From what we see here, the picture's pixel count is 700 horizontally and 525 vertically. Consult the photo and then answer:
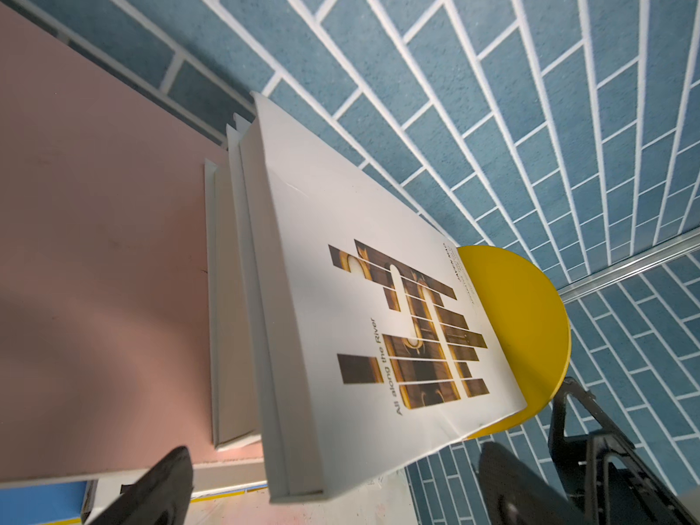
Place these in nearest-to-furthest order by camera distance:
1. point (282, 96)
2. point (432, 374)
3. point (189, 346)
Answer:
1. point (189, 346)
2. point (432, 374)
3. point (282, 96)

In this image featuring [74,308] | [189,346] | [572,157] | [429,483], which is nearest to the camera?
[74,308]

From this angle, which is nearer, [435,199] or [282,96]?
[282,96]

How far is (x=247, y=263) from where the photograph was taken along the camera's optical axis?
12.3cm

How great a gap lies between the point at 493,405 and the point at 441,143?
0.877 ft

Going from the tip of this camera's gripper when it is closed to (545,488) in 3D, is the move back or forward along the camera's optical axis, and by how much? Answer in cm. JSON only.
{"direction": "back", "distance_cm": 1.7}

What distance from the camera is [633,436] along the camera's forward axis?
634 mm

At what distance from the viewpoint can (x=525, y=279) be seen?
0.321m

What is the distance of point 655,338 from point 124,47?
999mm

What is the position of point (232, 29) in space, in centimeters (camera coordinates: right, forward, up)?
(-9.1, 23.5, 16.6)

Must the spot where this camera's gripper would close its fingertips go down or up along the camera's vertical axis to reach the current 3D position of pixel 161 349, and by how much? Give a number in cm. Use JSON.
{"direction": "up", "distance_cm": 2.2}

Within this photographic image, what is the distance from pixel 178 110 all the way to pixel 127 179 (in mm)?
148

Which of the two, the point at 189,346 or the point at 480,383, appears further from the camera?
the point at 480,383

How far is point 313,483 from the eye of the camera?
0.081 meters

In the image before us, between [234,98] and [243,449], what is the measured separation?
267 mm

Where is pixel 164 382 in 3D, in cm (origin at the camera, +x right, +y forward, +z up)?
(-7.9, 11.7, -4.7)

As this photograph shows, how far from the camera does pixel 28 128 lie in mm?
130

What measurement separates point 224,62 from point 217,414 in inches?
10.01

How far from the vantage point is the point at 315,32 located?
0.815 ft

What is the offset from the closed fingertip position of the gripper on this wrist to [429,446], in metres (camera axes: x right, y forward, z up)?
(0.040, 0.036, -0.018)

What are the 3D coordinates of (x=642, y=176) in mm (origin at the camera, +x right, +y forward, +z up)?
(441, 484, 120)

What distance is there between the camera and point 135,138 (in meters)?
0.172

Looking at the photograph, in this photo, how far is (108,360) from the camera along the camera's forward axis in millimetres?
106

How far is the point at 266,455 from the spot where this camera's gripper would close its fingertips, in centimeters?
2.1

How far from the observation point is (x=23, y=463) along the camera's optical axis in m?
0.077

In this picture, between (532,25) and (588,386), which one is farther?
(588,386)

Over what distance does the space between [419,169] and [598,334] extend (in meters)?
0.681
